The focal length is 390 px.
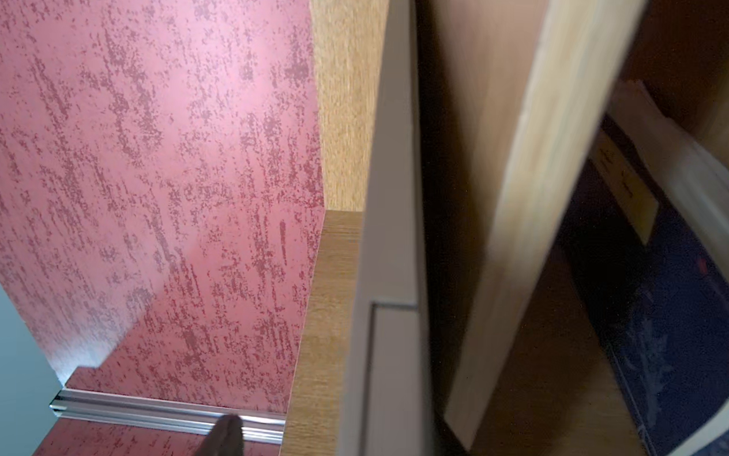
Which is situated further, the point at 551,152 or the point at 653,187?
the point at 653,187

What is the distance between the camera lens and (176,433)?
0.667m

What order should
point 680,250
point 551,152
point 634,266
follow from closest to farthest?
point 551,152
point 680,250
point 634,266

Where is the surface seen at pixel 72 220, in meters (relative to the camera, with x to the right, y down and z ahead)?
(-0.389, -0.009, 0.476)

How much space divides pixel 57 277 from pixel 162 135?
1.006 feet

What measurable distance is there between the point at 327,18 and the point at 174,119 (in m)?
0.220

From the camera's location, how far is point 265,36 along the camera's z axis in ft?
1.174

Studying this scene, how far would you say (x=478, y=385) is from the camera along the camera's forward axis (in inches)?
3.60

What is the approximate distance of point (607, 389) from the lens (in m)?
0.264

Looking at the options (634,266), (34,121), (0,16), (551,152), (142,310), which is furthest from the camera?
(142,310)

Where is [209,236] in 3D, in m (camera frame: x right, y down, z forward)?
(-0.202, 0.010, 0.482)

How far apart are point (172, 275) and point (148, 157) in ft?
0.551

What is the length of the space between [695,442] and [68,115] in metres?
0.570

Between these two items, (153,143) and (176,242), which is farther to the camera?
(176,242)

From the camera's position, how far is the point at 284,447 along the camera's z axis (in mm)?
220

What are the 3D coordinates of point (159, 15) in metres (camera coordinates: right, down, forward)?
(-0.198, -0.191, 0.348)

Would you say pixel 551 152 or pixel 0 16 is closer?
pixel 551 152

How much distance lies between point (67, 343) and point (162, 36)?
0.535m

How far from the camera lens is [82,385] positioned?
0.673 m

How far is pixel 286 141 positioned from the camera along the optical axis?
1.344 ft

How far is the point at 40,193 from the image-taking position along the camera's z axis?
45.6 centimetres

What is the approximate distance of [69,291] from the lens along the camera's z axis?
0.546 meters

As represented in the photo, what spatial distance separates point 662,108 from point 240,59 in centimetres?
34.0
